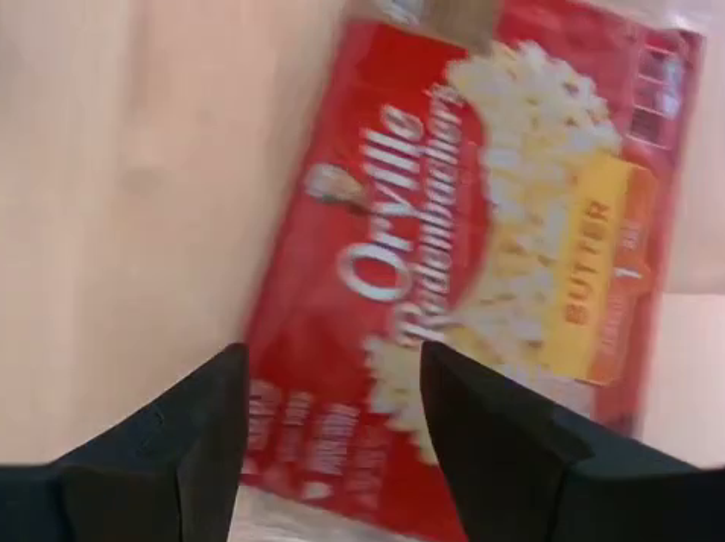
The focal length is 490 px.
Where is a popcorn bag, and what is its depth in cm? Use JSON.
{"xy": [474, 236], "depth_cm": 12.7}
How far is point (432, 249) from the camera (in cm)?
12.7
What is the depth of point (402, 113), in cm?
13.3
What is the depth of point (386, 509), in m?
0.115
